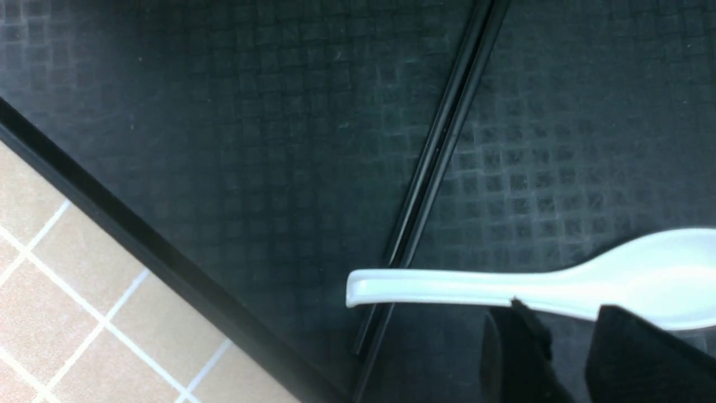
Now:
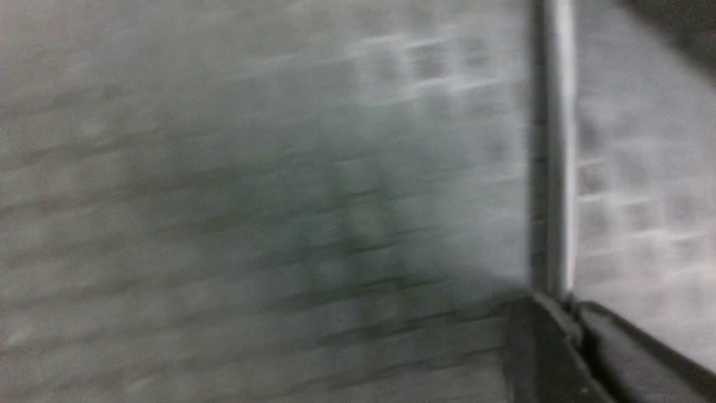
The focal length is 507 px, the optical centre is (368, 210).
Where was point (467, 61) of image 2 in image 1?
out of view
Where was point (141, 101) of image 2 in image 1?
out of view
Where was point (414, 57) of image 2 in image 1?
out of view
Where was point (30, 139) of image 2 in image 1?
out of view
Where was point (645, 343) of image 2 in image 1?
on the gripper
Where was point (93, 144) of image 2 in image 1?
out of view
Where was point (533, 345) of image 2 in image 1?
on the gripper
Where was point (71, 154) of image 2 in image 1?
out of view
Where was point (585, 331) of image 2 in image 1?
on the gripper
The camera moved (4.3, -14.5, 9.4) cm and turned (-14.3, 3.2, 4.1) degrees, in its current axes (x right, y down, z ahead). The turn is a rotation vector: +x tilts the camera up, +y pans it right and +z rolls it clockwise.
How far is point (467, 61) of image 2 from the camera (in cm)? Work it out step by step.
In image 1: out of view, so can't triangulate
Depth: about 10.6 cm
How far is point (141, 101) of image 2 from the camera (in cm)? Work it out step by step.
In image 1: out of view, so can't triangulate
Depth: about 10.5 cm
